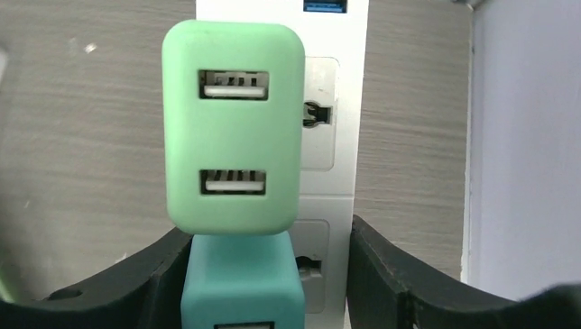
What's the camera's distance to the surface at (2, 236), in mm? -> ~346 millimeters
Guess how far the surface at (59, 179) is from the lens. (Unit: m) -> ~0.359 meters
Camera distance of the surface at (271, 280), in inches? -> ~3.2 inches
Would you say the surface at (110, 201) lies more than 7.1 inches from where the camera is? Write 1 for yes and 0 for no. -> 1
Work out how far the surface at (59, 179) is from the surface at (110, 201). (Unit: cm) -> ~5.2 centimeters
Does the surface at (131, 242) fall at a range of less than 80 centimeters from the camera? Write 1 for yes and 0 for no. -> 1
